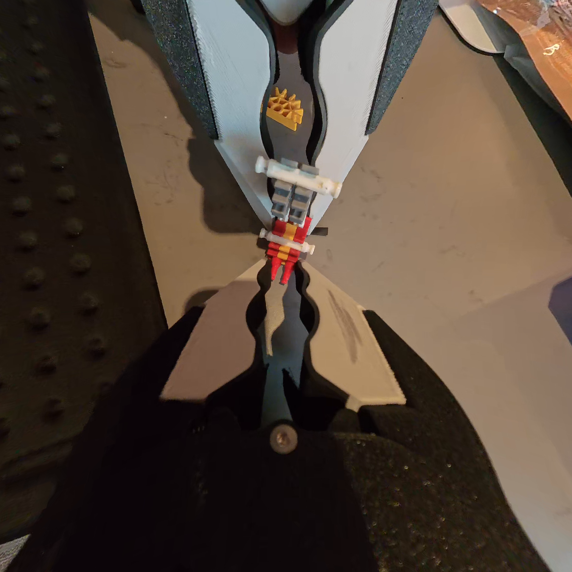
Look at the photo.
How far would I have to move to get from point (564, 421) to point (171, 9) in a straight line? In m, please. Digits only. 0.274
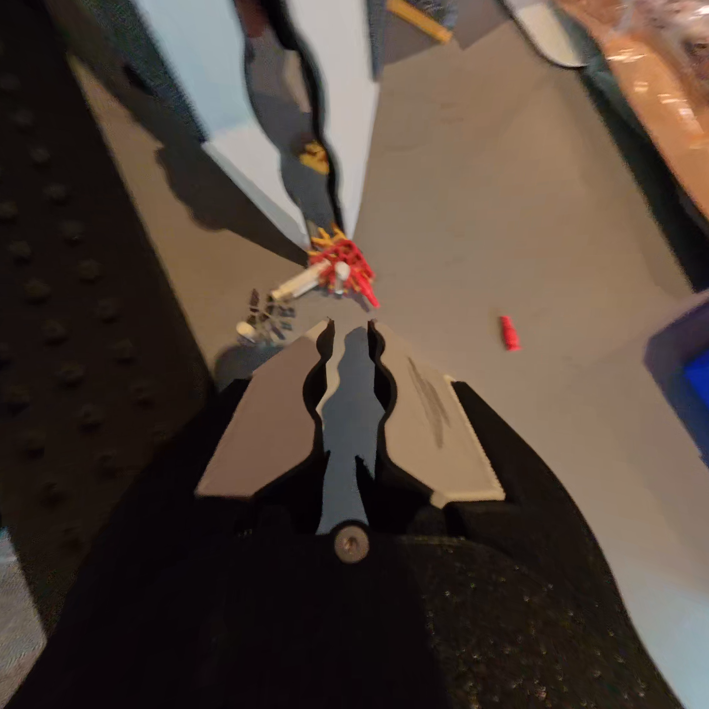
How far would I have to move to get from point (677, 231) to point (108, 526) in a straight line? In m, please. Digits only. 0.376
